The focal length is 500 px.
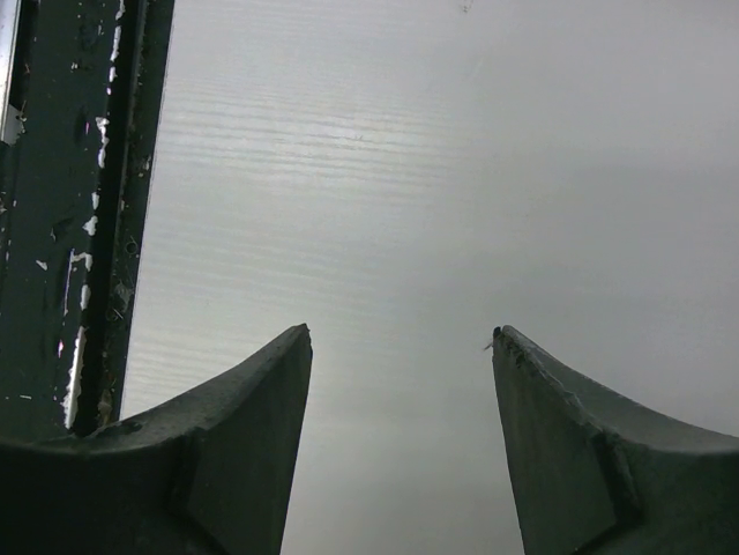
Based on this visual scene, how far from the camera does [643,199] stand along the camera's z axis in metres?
0.24

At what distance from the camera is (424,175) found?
0.808ft

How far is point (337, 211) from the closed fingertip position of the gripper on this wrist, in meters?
0.11

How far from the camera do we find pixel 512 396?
0.12m

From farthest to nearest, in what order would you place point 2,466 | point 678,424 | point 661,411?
point 661,411 → point 678,424 → point 2,466

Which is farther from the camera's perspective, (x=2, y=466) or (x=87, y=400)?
(x=87, y=400)

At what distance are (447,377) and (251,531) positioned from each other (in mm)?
159

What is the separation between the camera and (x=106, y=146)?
25.1 centimetres

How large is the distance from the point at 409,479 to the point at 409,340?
6.7 centimetres

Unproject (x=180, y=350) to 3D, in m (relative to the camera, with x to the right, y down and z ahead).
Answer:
(-0.090, 0.035, 0.247)

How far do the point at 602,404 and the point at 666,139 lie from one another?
0.21 meters

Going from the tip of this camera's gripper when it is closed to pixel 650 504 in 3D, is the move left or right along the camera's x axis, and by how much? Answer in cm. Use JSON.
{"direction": "right", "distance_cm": 2.1}

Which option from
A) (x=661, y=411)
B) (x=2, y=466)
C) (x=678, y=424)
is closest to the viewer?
(x=2, y=466)

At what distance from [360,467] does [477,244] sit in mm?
122

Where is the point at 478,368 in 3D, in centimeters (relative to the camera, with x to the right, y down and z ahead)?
(5.4, 4.4, 24.1)

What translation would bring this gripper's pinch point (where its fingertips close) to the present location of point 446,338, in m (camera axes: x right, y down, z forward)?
(0.028, 0.012, 0.093)

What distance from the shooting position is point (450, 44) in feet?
0.82

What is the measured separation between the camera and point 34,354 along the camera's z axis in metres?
0.25

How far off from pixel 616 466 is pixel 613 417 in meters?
0.02

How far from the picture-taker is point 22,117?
0.823ft

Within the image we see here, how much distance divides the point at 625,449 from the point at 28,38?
1.007ft

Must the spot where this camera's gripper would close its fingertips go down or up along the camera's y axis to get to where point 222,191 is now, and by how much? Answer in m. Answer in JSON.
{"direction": "up", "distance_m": 0.059}

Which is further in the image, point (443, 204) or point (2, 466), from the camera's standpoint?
point (443, 204)

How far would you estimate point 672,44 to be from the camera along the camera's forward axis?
0.24m

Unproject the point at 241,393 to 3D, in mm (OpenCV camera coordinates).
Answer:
(-23, 21, 94)

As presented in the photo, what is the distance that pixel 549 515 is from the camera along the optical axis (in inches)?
3.52

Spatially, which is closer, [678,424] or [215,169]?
[678,424]
